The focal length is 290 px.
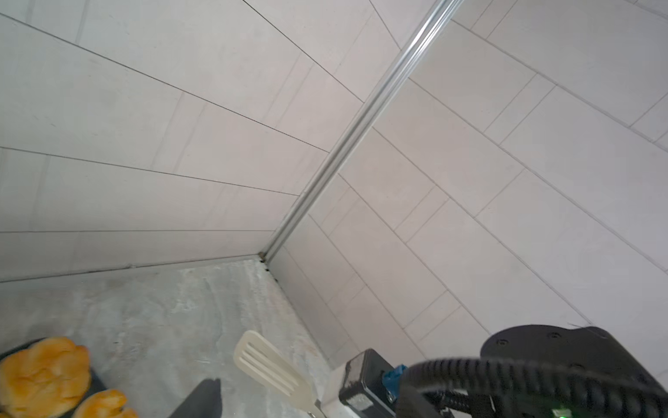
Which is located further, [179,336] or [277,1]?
[179,336]

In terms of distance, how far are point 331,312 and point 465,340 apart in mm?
307

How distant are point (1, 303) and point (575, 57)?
0.935 meters

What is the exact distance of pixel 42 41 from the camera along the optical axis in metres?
0.270

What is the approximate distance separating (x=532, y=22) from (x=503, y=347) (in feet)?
1.980

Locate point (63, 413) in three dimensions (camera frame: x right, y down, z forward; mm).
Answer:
(-302, 213, 286)

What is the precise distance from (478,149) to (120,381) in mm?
704

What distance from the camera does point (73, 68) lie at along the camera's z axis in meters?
0.299

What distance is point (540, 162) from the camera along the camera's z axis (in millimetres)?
556

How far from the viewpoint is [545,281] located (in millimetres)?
545

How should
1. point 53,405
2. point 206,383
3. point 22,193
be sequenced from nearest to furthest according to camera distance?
point 206,383 < point 53,405 < point 22,193

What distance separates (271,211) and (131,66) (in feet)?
1.436

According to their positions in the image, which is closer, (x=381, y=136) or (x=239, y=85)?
(x=239, y=85)

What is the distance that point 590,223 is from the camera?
0.520 m

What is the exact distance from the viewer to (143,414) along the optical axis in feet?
1.178

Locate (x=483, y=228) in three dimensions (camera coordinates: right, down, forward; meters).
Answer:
(0.287, 0.038, 0.594)

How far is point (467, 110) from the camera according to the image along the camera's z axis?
0.617m

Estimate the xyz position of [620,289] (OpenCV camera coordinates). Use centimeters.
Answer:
(45.1, 12.1, 49.8)

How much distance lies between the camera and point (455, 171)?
621mm

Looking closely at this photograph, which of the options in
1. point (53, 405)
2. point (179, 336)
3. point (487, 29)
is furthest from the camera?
point (487, 29)

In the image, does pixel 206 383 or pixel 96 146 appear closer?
pixel 206 383

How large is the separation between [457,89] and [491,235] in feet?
0.921

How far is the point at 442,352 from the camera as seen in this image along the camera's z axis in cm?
61.7
